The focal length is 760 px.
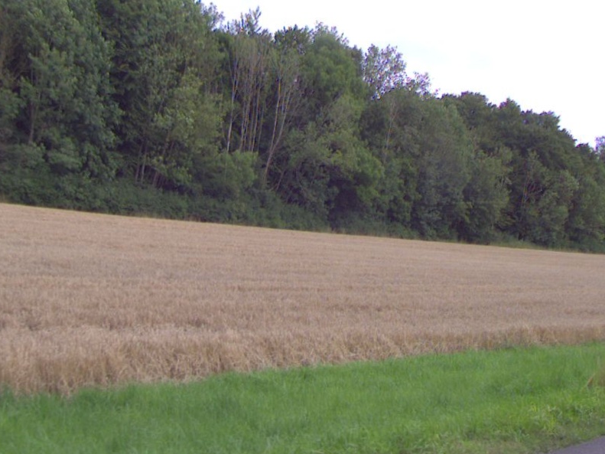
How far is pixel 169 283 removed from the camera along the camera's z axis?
19.1 meters

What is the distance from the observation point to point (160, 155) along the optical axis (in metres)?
70.8

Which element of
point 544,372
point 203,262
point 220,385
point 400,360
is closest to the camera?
point 220,385

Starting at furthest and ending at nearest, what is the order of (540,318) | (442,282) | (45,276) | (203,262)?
1. (442,282)
2. (203,262)
3. (540,318)
4. (45,276)

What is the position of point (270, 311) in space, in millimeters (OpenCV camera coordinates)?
(-721, 1765, 16280)

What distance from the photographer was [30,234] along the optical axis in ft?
97.5

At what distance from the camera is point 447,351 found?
52.0 feet

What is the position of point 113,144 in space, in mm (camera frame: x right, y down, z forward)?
(-17880, -7544, 70648)

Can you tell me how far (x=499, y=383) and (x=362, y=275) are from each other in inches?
740

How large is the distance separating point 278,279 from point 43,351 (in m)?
14.5

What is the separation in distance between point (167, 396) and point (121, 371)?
4.32 feet

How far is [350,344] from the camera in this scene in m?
14.3

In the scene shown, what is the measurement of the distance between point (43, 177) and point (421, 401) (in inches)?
2323

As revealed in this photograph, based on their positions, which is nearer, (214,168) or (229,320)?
(229,320)

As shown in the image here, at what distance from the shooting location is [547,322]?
20872mm

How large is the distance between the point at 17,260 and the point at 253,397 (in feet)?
42.0

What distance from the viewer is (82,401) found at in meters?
8.71

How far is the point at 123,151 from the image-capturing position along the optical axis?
7343 centimetres

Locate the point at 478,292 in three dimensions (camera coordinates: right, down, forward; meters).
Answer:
(6.40, 2.34, 28.85)

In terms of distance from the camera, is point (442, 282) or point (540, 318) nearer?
point (540, 318)

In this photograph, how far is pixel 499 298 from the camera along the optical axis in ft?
88.8

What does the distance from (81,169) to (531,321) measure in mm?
55641
